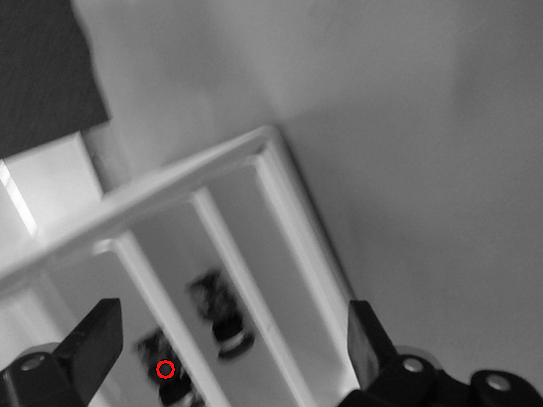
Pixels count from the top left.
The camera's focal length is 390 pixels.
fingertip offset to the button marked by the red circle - Left: 6.9 centimetres, down: 11.5 centimetres, forward: 14.8 centimetres
